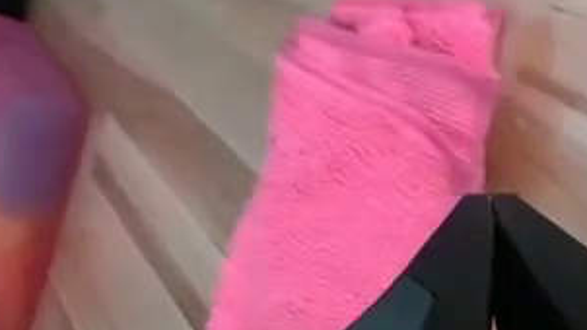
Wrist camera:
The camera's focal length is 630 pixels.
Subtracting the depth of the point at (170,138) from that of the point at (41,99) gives 3 in.
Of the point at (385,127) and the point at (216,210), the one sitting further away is the point at (216,210).
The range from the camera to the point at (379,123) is 7 in.
